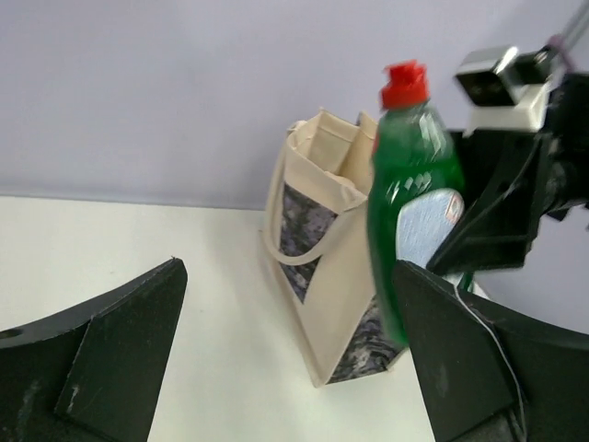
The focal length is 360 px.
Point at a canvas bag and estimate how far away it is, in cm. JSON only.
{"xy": [314, 234], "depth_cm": 50.4}
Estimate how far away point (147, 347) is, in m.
0.11
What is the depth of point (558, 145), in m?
0.30
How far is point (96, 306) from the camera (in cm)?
9.3
